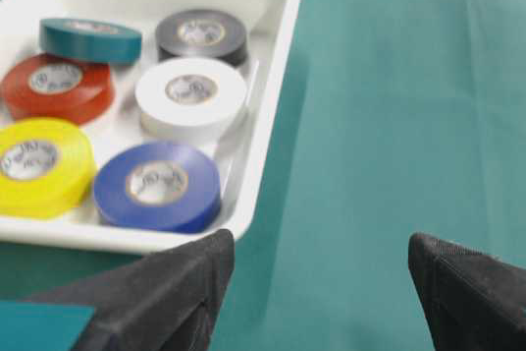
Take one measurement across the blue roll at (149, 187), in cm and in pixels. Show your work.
Actual size ≈ 7.4 cm
Edges: (93, 187), (219, 187)
Size in the image = 219 - 93 = 126 px
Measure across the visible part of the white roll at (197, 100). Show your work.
Actual size ≈ 7.3 cm
Edges: (136, 100), (244, 100)
Size in the image = 244 - 136 = 108 px
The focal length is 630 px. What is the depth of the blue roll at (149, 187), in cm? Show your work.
Distance from the camera = focal length × actual size / size in the image = 630 × 7.4 / 126 = 37.0 cm
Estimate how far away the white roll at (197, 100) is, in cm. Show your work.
Distance from the camera = focal length × actual size / size in the image = 630 × 7.3 / 108 = 42.6 cm
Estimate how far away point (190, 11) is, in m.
0.505
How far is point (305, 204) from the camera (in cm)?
40.0
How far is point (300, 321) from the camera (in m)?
0.342
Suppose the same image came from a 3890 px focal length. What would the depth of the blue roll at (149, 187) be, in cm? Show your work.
Distance from the camera = focal length × actual size / size in the image = 3890 × 7.4 / 126 = 228.5 cm
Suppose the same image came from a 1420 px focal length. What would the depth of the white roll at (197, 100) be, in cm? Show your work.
Distance from the camera = focal length × actual size / size in the image = 1420 × 7.3 / 108 = 96.0 cm
